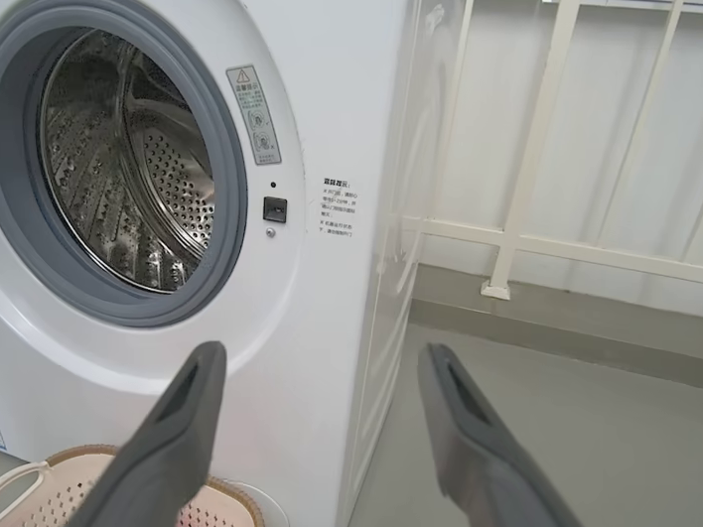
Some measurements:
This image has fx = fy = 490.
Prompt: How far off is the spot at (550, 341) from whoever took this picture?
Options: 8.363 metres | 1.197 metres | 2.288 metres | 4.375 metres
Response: 1.197 metres

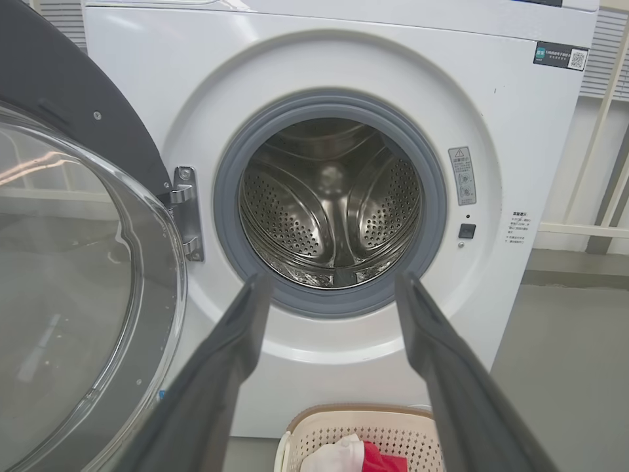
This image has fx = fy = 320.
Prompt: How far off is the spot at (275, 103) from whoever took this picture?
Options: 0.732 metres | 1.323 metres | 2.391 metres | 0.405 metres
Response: 0.405 metres

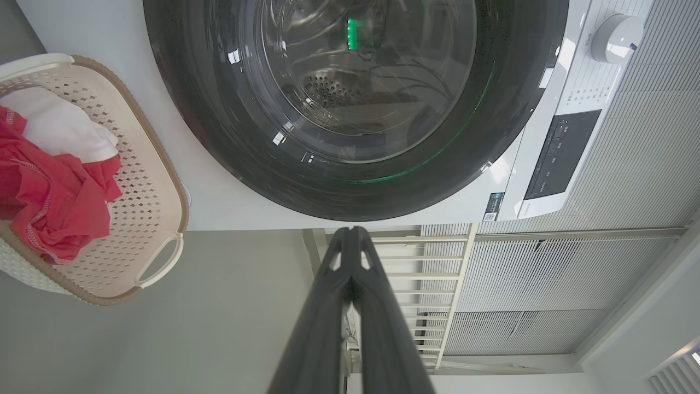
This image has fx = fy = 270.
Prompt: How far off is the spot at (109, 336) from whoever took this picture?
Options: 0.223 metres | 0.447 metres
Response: 0.447 metres

